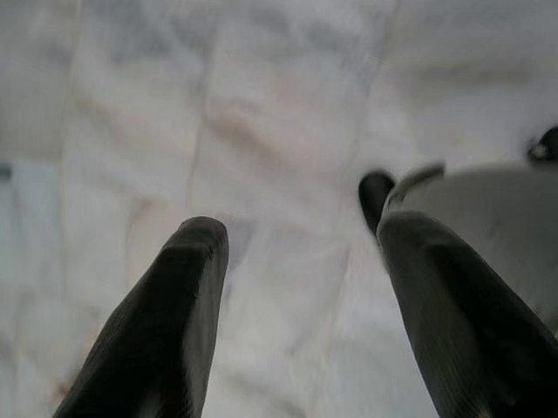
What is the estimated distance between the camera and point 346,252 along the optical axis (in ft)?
2.109

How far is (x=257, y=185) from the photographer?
654 mm

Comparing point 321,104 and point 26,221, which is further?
point 26,221

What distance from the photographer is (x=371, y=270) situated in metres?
0.639

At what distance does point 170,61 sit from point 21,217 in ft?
1.735

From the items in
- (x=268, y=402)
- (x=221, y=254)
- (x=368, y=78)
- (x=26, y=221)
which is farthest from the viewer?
(x=26, y=221)

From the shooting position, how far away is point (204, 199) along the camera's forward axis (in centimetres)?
67.6

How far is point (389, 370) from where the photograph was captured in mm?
658

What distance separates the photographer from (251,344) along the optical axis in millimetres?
703

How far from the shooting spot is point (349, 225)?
0.635 metres

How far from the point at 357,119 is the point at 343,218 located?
0.173 meters

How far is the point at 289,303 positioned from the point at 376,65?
1.480ft

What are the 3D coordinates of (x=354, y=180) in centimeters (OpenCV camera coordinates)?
(12.9, -5.0, 62.2)

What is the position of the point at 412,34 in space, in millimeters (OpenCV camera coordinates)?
(215, -286, 573)

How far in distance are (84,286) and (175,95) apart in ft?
1.611

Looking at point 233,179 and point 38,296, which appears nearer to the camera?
point 233,179

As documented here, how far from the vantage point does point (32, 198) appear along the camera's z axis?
819 mm

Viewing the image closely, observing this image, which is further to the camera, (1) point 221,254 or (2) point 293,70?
(2) point 293,70

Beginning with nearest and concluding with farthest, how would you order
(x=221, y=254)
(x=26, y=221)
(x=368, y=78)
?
(x=221, y=254) < (x=368, y=78) < (x=26, y=221)

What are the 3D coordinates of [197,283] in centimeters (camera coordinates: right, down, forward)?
(-1.5, 1.4, 6.5)

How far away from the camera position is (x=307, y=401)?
0.702 m

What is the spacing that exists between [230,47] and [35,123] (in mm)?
526

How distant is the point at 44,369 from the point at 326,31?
98.6cm
